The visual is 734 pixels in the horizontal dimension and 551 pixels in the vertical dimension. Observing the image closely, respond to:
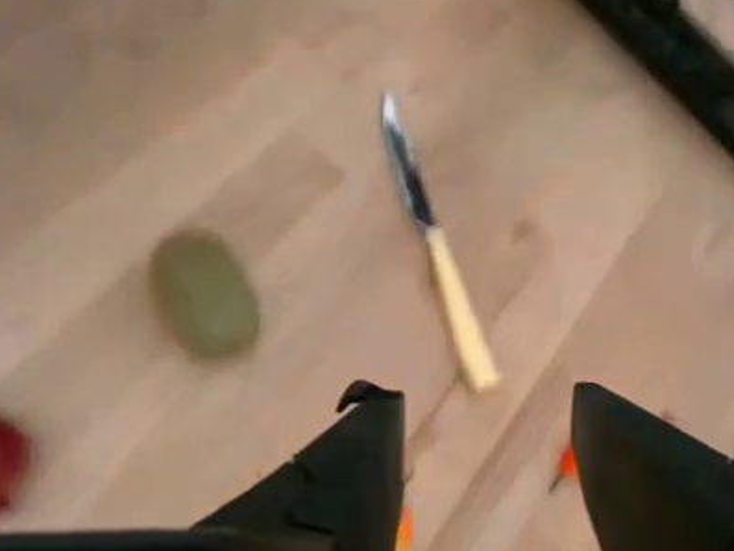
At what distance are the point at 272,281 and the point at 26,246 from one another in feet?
0.423

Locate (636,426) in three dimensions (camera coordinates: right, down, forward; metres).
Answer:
(0.039, 0.022, 0.081)

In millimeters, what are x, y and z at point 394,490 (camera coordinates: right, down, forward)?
(4, 33, 90)

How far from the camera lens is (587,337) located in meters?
0.418

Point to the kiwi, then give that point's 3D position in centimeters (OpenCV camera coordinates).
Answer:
(204, 293), at (-8.1, 0.9, 31.1)

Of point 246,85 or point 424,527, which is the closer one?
point 424,527

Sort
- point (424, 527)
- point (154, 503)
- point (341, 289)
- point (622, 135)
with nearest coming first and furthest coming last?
point (154, 503), point (424, 527), point (341, 289), point (622, 135)

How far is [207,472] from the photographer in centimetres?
32.4

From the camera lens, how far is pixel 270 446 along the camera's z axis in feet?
1.106

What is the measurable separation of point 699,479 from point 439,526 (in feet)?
1.015

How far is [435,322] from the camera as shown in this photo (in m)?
0.389

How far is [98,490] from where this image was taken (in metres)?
0.308

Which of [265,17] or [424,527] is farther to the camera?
[265,17]

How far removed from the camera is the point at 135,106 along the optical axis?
1.249 feet

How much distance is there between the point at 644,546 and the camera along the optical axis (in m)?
0.073

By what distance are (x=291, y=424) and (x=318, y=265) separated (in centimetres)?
9.9

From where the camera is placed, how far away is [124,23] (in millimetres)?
396
